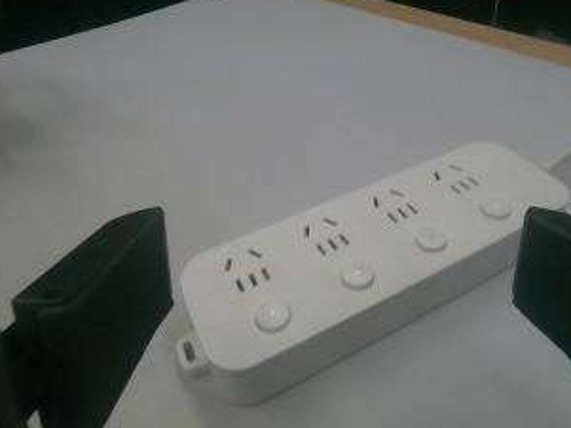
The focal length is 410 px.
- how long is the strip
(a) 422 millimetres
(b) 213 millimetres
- (b)
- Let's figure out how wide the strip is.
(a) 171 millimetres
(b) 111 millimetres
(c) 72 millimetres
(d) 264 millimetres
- (c)
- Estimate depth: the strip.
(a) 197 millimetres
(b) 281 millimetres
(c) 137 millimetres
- (a)
